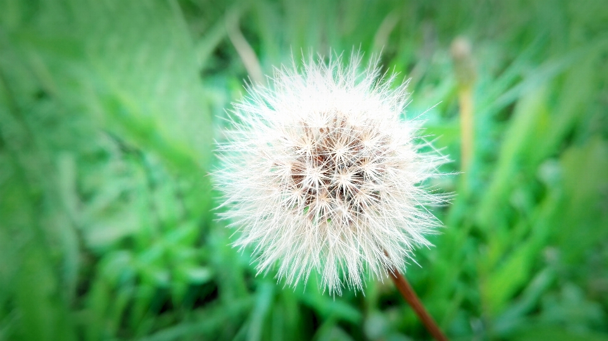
Input: depth of pixel 322,151
Measure in m.
Output: about 0.08 m
Input: What's the distance from my viewpoint to the white dandelion puff seen at 327,174? Measure in m.
Output: about 0.08 m
Input: How far off is pixel 403,148 from whoever took this picture? Measure in m.
Output: about 0.08 m
Input: How far away does pixel 363,233 sit from the point where this was shot? Measure in m.
Output: about 0.08 m
Input: What depth would a depth sensor at the camera report for pixel 330,147? Measure in m.
Output: about 0.08 m
